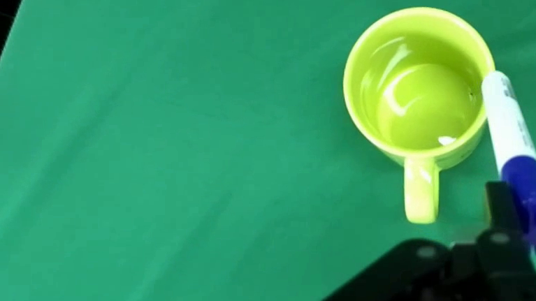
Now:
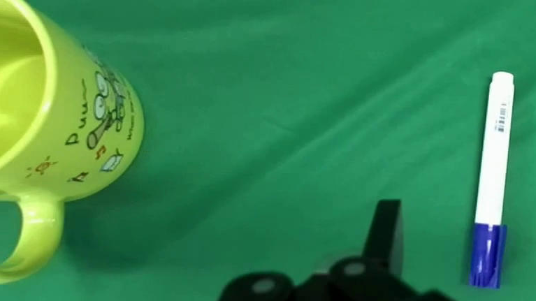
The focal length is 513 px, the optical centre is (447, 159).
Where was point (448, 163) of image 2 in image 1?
out of view
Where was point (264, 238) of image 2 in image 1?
out of view
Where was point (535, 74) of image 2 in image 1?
out of view
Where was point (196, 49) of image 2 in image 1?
[522, 61]
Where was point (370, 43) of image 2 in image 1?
out of view
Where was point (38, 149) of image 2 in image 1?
[474, 133]
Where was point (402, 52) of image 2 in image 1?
out of view
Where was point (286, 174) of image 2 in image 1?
out of view
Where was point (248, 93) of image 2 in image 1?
out of view
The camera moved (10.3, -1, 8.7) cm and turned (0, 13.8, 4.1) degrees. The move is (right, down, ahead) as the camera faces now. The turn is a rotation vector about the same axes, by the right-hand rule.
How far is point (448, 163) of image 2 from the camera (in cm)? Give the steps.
Match in image 1: out of view, so can't triangulate
Depth by eye ≈ 31.7 cm
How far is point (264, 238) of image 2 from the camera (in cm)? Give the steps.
Match in image 1: out of view, so can't triangulate
Depth by eye ≈ 29.1 cm
